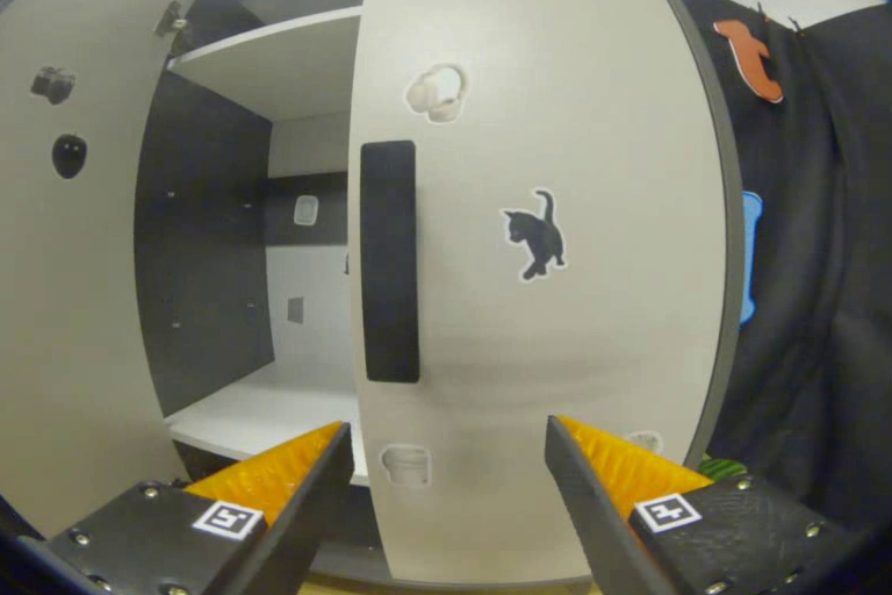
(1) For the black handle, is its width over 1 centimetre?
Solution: Yes
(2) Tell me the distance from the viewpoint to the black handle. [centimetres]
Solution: 18.7
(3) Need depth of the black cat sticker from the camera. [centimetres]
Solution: 21.1
